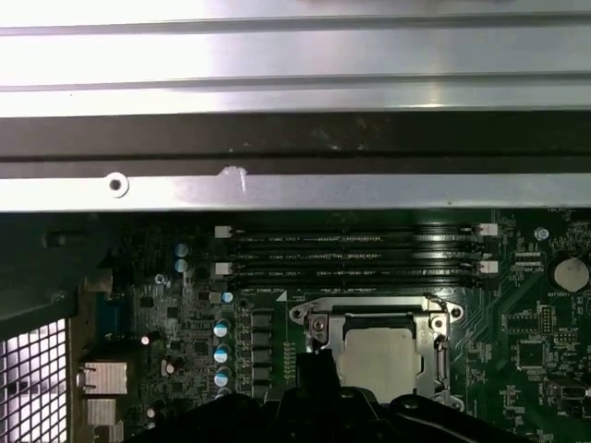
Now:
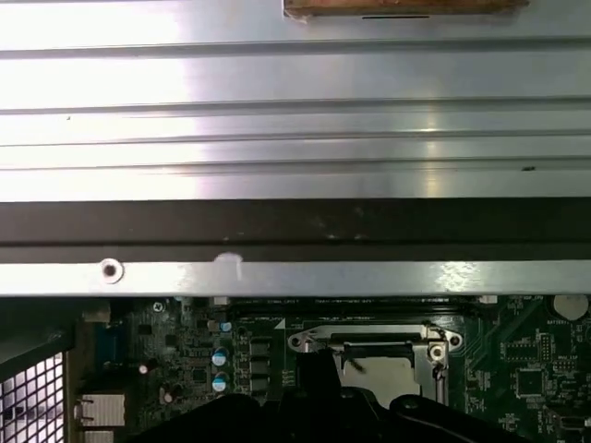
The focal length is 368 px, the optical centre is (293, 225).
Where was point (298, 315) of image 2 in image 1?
[300, 286]
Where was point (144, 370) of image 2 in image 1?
[146, 341]
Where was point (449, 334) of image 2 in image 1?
[450, 306]
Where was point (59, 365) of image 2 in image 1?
[62, 332]
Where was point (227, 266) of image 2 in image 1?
[231, 179]
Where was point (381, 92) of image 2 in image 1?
[382, 68]
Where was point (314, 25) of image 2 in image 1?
[315, 2]
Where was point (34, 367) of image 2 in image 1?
[37, 331]
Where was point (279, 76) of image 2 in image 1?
[280, 52]
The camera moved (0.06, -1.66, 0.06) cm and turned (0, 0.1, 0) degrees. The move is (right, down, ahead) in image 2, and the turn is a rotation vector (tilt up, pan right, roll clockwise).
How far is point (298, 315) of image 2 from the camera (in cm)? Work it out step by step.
In image 1: (300, 286)
Lens distortion: small
Corrected for the turn = (300, 286) rotated by (0, -0.1, 0) degrees = (299, 286)
Disparity in y = 286 - 315 = -29 px
Pixels from centre = 286 - 225 = 61 px
Depth = (focal length * move down - pixels from centre * move ahead) / disparity = (368 * (-1.66) - 61 * 0.06) / (-29) = (-610.88 - 3.66) / (-29) = -614.54 / (-29) = 21.2 cm
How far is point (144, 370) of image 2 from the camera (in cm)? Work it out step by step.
In image 1: (146, 341)
Lens distortion: small
Corrected for the turn = (146, 341) rotated by (0, -0.1, 0) degrees = (145, 341)
Disparity in y = 341 - 370 = -29 px
Pixels from centre = 341 - 225 = 116 px
Depth = (focal length * move down - pixels from centre * move ahead) / disparity = (368 * (-1.66) - 116 * 0.06) / (-29) = (-610.88 - 6.96) / (-29) = -617.84 / (-29) = 21.3 cm
